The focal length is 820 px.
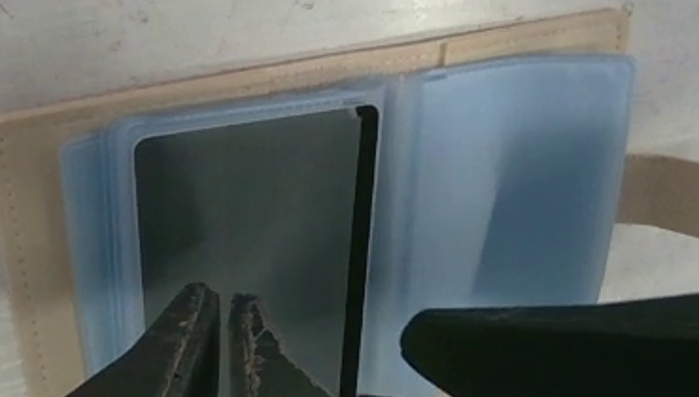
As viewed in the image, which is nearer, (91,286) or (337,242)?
(91,286)

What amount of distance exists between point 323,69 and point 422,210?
4.5 centimetres

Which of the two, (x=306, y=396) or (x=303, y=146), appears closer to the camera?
(x=306, y=396)

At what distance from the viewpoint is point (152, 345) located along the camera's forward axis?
10.9 cm

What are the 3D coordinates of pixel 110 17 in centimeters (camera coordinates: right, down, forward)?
(-4.6, -3.4, 15.2)

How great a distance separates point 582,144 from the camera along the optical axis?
0.719ft

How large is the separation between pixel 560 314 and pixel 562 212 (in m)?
0.059

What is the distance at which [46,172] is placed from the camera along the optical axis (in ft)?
0.515

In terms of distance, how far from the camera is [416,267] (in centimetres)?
20.8

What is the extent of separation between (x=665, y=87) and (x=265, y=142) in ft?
0.404

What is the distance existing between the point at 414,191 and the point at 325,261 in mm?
27

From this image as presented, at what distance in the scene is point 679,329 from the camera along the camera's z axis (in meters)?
0.157

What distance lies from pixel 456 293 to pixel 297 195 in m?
0.057

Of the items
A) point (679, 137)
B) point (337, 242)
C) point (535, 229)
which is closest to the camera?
point (337, 242)

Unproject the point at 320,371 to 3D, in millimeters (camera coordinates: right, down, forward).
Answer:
(-8, 44, 207)

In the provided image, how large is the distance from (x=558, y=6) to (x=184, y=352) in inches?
5.49

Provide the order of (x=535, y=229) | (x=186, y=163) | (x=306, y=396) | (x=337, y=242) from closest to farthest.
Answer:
(x=306, y=396)
(x=186, y=163)
(x=337, y=242)
(x=535, y=229)

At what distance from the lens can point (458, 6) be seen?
0.191 m

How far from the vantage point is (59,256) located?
6.53 inches

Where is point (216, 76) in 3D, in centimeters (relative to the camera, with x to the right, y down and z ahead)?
(-2.8, -2.5, 16.7)

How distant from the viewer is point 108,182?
0.163 metres

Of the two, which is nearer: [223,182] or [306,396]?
[306,396]

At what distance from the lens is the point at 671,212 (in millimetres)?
238
